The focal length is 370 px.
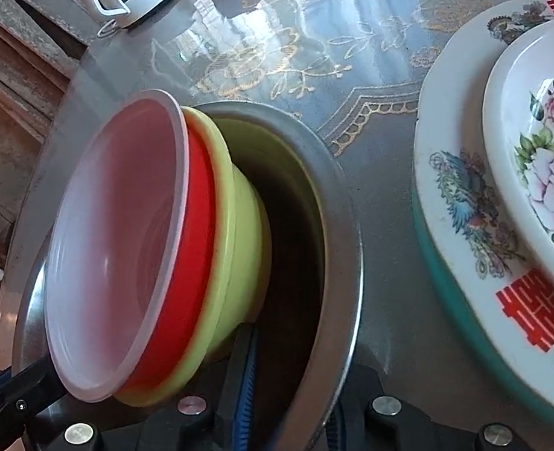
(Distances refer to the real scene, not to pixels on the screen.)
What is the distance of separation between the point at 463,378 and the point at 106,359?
13.4 cm

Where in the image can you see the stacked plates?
(453, 200)

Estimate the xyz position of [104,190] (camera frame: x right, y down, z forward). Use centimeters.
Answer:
(-7.9, -1.6, 15.6)

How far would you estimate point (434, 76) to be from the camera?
12.1 cm

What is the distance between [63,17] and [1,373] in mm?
1024

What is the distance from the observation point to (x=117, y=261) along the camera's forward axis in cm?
16.4

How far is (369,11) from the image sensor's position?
237 mm

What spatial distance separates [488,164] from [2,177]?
1717 millimetres

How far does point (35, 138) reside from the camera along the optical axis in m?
1.110

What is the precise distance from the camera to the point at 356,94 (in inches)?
7.71

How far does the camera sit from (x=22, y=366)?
0.139m

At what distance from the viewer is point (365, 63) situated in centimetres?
20.6

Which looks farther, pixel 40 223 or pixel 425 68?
pixel 40 223

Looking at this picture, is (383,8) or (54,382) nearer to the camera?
(54,382)

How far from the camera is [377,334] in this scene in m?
0.128

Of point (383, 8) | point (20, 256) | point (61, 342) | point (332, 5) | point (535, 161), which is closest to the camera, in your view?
point (535, 161)

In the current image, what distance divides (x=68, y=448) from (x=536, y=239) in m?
0.121

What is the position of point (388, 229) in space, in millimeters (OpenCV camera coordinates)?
(46, 2, 147)
